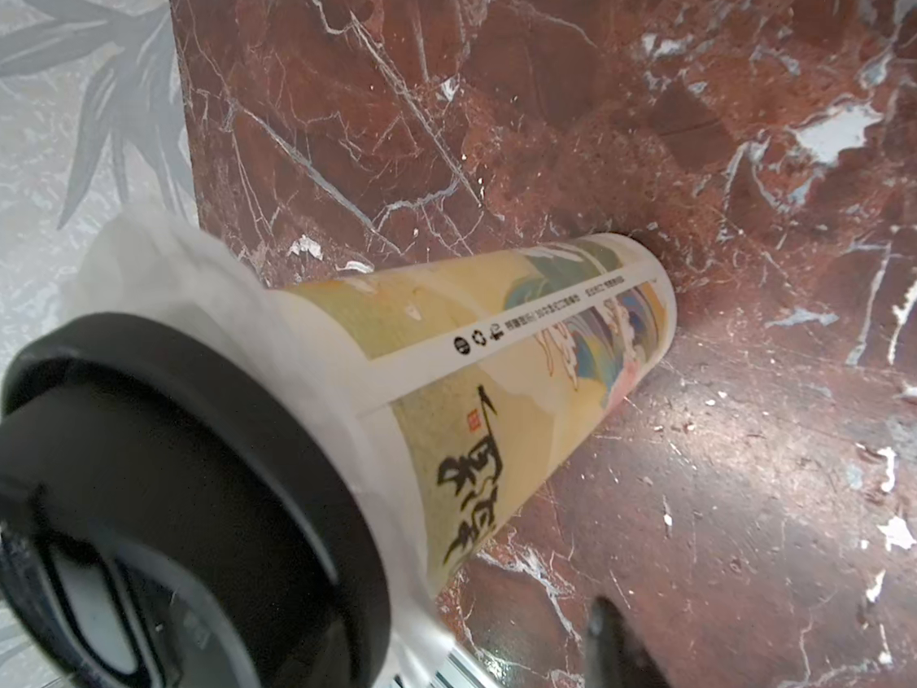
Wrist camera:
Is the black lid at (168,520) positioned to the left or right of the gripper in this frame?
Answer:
Left.
